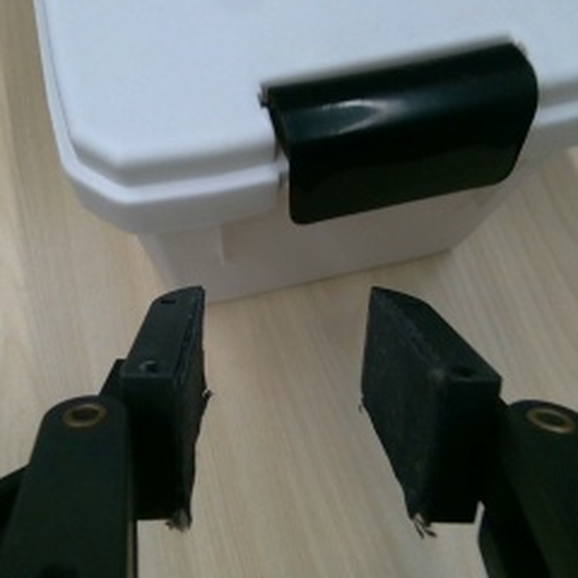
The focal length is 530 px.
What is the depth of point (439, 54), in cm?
13.8
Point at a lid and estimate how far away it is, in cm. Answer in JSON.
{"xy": [164, 68], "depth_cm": 13.7}
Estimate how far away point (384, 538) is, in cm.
23.3
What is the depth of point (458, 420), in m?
0.072
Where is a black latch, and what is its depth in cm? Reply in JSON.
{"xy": [405, 133], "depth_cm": 13.3}
